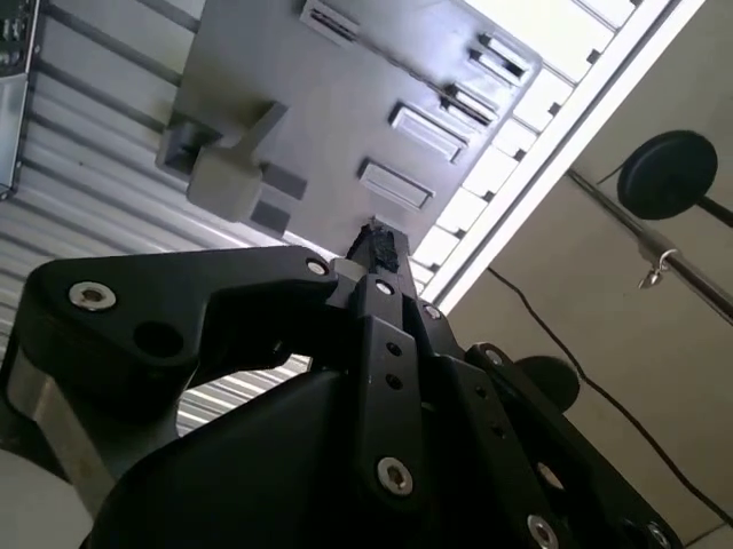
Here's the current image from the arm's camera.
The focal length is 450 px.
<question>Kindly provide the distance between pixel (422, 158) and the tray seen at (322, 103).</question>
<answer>Straight line: 8.4 centimetres.</answer>
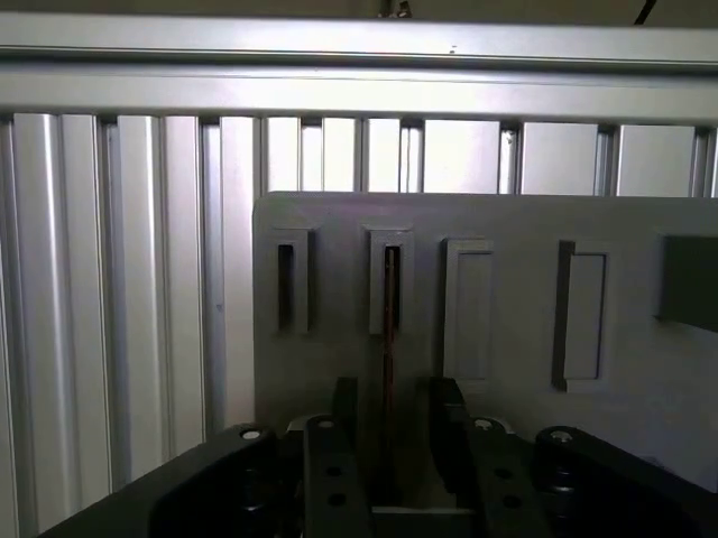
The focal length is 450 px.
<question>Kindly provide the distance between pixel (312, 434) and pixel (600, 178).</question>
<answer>Straight line: 15.1 centimetres.</answer>
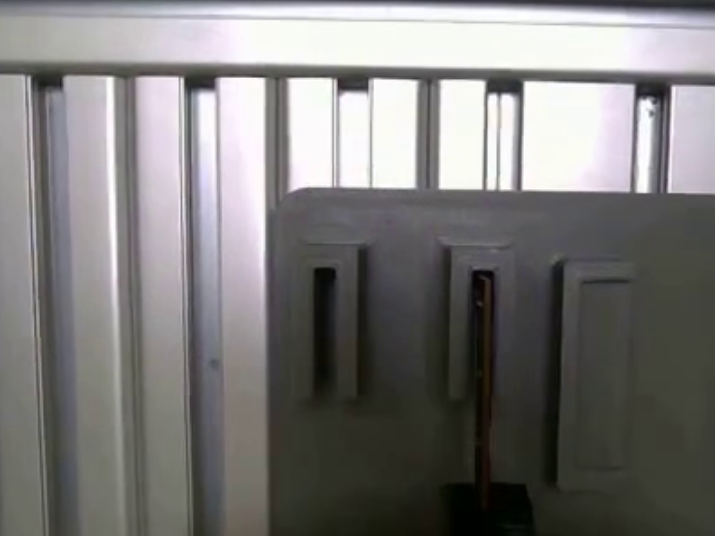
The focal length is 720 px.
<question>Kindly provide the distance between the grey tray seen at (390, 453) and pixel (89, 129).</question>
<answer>Straight line: 11.6 centimetres.</answer>
